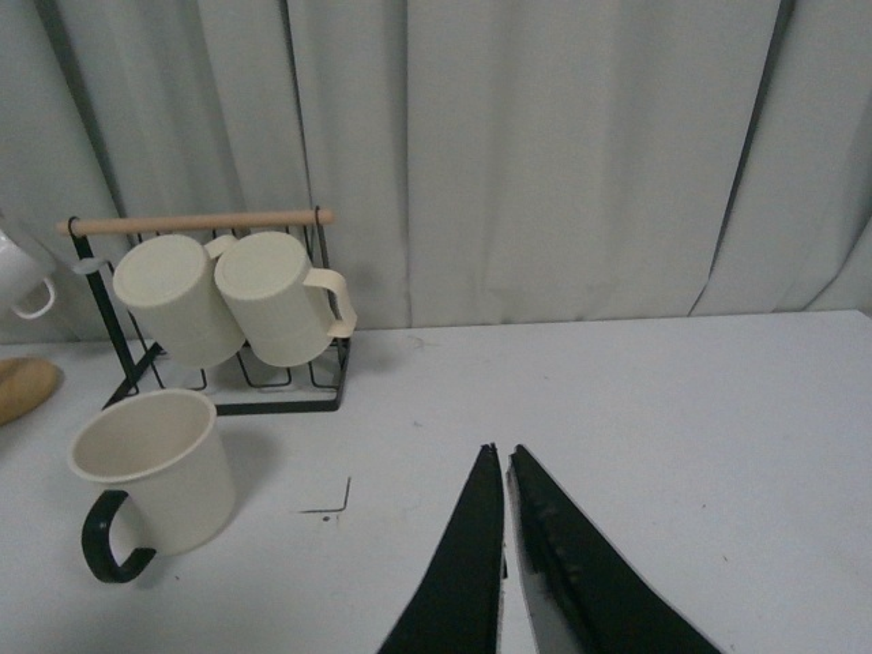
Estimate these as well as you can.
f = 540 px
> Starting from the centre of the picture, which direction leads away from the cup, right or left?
right
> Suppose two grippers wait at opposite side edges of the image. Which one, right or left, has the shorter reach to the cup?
left
